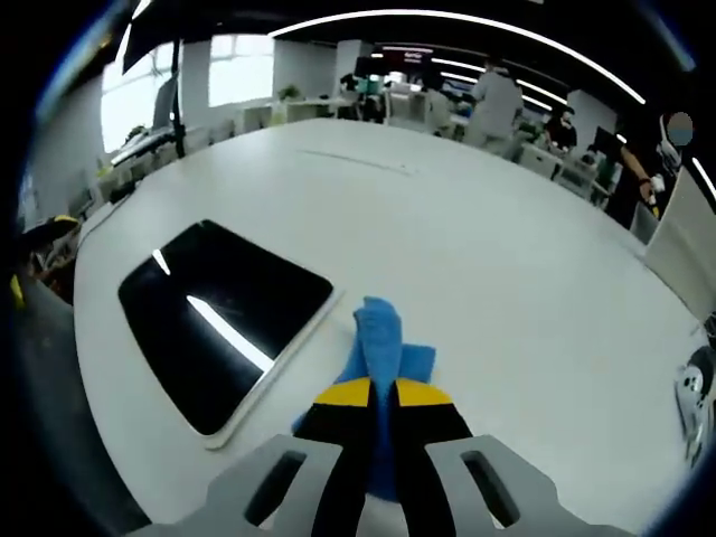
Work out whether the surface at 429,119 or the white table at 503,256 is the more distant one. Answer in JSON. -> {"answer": "surface at 429,119"}
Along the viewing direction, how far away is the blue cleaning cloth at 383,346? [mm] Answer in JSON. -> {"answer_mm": 113}
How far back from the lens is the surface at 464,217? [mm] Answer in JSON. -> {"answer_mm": 317}
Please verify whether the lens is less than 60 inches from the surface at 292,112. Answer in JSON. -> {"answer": false}
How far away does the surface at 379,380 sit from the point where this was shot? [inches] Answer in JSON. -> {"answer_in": 3.9}
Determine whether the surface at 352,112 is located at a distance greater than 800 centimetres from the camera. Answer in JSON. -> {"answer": false}
